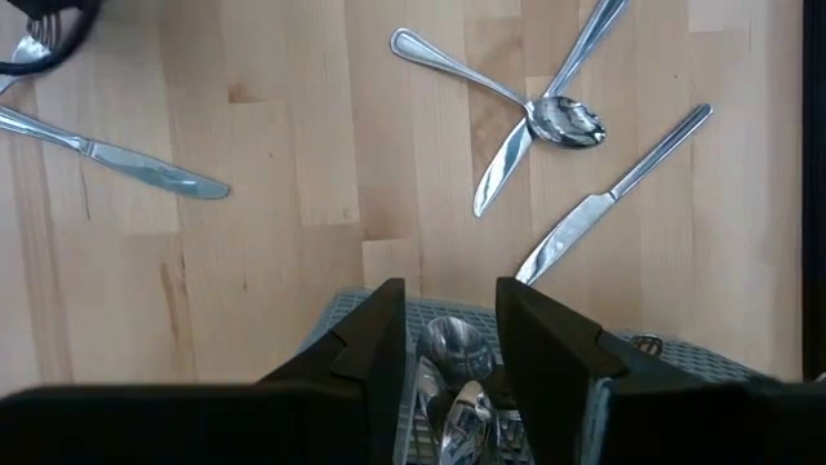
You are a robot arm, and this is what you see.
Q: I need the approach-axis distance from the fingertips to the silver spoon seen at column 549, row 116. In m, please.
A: 0.236 m forward.
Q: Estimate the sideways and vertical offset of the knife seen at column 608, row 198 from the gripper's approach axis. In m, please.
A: Move the gripper 0.152 m right and 0.042 m down.
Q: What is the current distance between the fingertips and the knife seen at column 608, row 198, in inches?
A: roughly 11.2 in
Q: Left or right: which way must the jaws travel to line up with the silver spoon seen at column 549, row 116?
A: Going by the photo, right.
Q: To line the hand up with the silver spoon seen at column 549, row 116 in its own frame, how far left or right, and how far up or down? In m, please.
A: You'd move 0.095 m right and 0.024 m up.
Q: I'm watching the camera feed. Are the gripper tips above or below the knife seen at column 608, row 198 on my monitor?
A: The gripper tips appear below the knife seen at column 608, row 198 in the photo.
